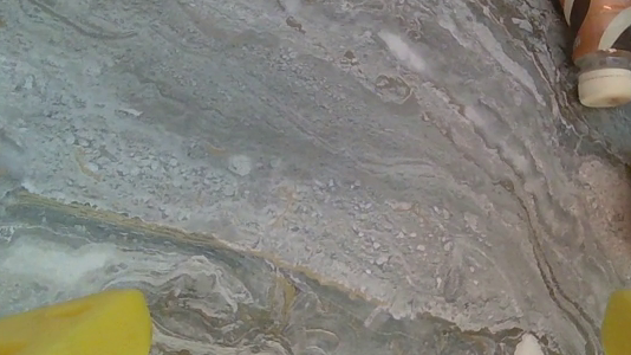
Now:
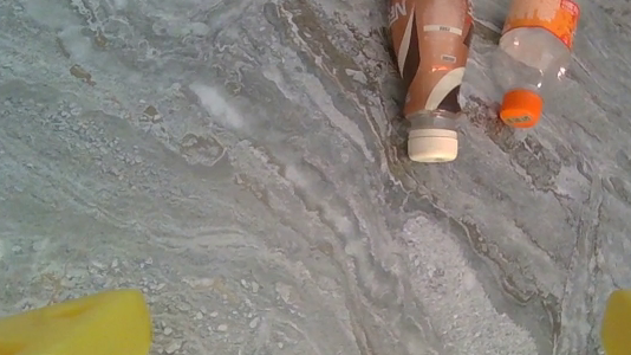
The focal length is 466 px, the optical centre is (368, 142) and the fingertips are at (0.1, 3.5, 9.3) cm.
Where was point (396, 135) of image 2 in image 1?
[565, 81]
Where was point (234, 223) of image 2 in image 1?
[424, 155]
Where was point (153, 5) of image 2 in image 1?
out of view
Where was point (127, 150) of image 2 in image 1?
[333, 88]
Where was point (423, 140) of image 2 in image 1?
[597, 81]
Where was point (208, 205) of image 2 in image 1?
[401, 138]
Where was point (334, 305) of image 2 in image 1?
[518, 239]
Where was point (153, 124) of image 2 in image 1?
[351, 66]
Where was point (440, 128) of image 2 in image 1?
[614, 67]
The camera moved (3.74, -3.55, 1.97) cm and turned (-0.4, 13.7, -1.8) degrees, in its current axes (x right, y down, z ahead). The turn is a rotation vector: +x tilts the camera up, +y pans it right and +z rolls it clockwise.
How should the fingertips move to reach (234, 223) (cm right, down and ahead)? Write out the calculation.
In image 1: (424, 155)
Lens distortion: small
With the camera's turn undone = (424, 155) rotated by (0.4, -13.7, 1.8) degrees = (312, 152)
Parallax in x = 312 - 234 = 78 px
Pixels from centre = 312 - 368 = -56 px
Depth = (focal length * move right - pixels from centre * move ahead) / parallax = (466 * 3.74 - (-56) * 1.97) / 78 = (1742.84 - (-110.32)) / 78 = 1853.16 / 78 = 23.8 cm
Right of the camera = (x - centre x) * depth / focal length = (234 - 368) * 23.8 / 466 = -6.8 cm
Down from the camera = (y - centre y) * depth / focal length = (223 - 142) * 23.8 / 466 = 4.1 cm
From the fingertips = (right, down, depth) - fingertips = (-6.8, 4.1, 23.8) - (0.1, 3.5, 9.3) = (-6.9, 0.6, 14.5) cm
Between the fingers? no
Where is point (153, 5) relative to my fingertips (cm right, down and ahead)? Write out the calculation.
In image 1: out of view, so can't triangulate
Depth ~ 24.0 cm
Right of the camera = (x - centre x) * depth / focal length = (153 - 368) * 24.0 / 466 = -11.1 cm
Down from the camera = (y - centre y) * depth / focal length = (5 - 142) * 24.0 / 466 = -7.1 cm
From the fingertips = (right, down, depth) - fingertips = (-11.1, -7.1, 24.0) - (0.1, 3.5, 9.3) = (-11.2, -10.6, 14.7) cm
Between the fingers? no
